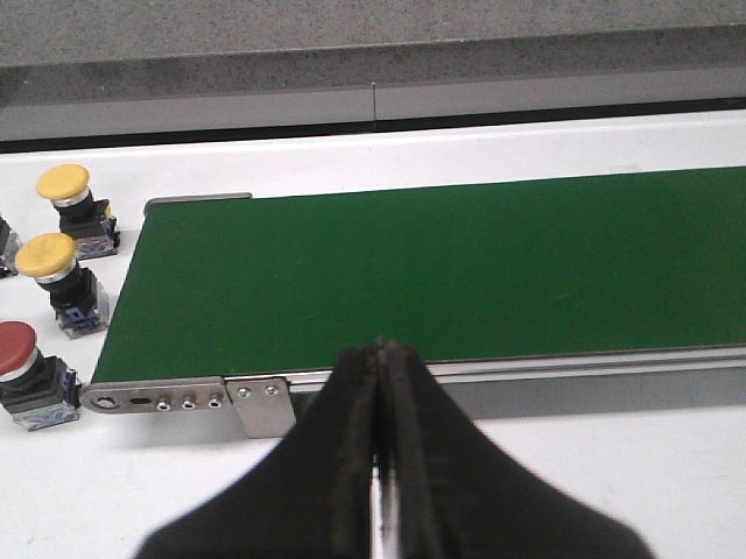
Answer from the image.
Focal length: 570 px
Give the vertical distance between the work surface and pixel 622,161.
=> 0.0 centimetres
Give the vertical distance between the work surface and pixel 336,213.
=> 6.8 centimetres
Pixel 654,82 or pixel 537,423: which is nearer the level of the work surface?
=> Pixel 537,423
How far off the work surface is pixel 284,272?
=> 6.7 centimetres
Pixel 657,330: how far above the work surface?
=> 6.8 centimetres
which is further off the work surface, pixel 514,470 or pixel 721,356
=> Pixel 514,470
